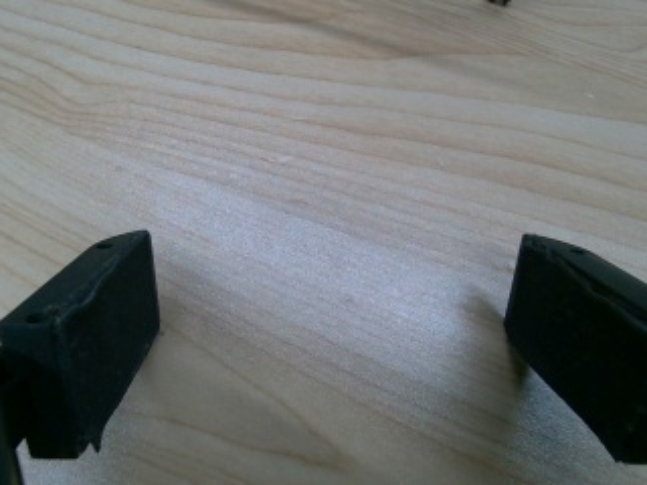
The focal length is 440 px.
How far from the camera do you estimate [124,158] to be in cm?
11.9

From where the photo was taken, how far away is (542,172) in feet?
0.411

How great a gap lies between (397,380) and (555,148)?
0.083m

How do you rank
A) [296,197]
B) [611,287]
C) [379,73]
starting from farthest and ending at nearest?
[379,73]
[296,197]
[611,287]

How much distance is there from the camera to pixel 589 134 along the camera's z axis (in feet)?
0.435

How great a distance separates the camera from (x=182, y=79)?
133mm

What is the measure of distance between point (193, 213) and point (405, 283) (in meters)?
0.057

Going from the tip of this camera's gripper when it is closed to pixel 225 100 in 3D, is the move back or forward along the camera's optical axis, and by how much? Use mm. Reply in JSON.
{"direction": "forward", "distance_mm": 18}

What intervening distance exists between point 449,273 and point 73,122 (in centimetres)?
11.3

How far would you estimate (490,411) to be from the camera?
0.095 metres

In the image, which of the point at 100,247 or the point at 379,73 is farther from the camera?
the point at 379,73

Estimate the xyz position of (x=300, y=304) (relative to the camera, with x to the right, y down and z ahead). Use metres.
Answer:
(-0.006, 0.014, 0.103)

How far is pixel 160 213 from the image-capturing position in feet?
0.367

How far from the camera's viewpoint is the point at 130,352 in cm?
7.6

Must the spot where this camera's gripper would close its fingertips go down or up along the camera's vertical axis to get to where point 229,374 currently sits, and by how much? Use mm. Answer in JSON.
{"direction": "down", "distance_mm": 20}

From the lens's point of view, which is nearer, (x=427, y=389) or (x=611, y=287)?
(x=611, y=287)

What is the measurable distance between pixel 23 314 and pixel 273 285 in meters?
0.055

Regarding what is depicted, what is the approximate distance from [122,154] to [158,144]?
1.0cm

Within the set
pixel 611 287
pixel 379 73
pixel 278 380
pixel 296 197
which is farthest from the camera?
pixel 379 73

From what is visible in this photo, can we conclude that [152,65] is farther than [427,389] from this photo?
Yes

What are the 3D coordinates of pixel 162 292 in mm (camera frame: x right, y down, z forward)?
(-38, 12, 102)

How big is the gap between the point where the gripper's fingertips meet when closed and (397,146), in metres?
0.043

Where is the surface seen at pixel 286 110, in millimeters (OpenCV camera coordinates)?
(-11, -39, 130)

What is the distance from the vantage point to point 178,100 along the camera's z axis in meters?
0.130

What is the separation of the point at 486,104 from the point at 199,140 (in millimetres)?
86

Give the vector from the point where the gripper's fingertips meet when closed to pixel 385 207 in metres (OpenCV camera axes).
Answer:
(0.014, -0.018, 0.004)

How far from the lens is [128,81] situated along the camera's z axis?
0.132 metres
